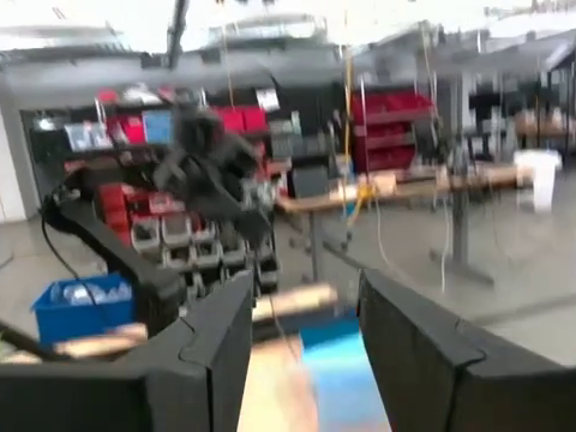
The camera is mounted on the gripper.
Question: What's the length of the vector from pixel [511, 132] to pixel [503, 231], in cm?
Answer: around 229.6 centimeters

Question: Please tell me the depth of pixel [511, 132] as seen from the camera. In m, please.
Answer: around 5.527 meters

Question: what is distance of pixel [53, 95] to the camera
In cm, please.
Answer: around 460.5 centimeters

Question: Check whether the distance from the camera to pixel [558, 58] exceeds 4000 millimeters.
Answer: yes

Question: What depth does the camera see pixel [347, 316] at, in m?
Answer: around 0.763 meters

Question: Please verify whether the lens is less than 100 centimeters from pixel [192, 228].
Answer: no

